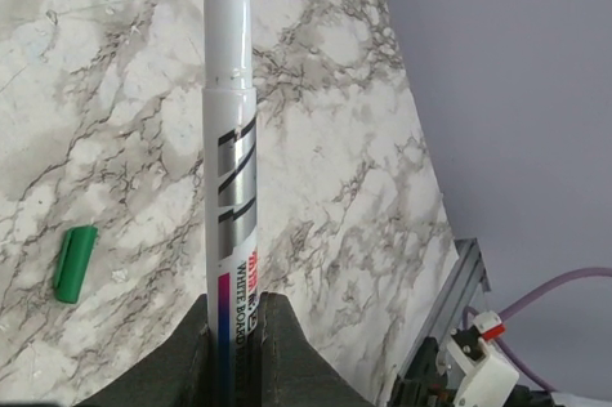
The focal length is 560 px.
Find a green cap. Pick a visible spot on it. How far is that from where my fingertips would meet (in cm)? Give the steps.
Where the fingertips would meet: pixel (240, 306), depth ≈ 14.9 cm
Green cap: pixel (79, 241), depth ≈ 29.0 cm
Forward = object depth - fingertip depth = 29.0 - 14.9 = 14.1 cm
Right of the fingertips ≈ -9.1 cm
Down from the fingertips ≈ -1.6 cm
Total distance = √(forward² + right² + down²) = √(14.1² + (-9.1)² + (-1.6)²) = 16.9 cm
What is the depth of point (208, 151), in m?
0.10
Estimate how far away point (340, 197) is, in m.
0.53
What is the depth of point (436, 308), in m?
0.69
